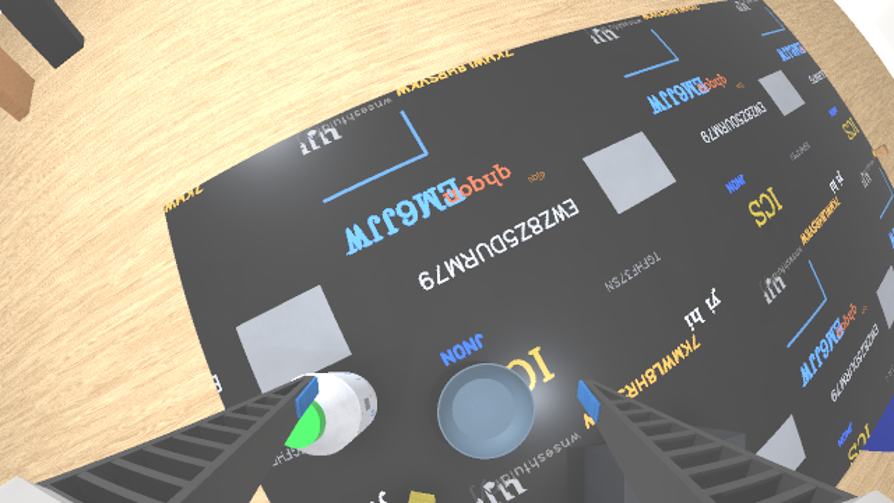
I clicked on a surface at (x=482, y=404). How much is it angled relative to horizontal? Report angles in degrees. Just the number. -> 0
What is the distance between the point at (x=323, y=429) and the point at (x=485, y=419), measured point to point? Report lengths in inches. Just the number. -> 7
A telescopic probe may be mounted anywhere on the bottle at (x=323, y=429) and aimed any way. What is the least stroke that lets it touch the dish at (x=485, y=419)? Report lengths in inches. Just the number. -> 2
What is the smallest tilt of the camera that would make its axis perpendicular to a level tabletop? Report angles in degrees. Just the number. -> 16
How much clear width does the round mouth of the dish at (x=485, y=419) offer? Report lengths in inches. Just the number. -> 3
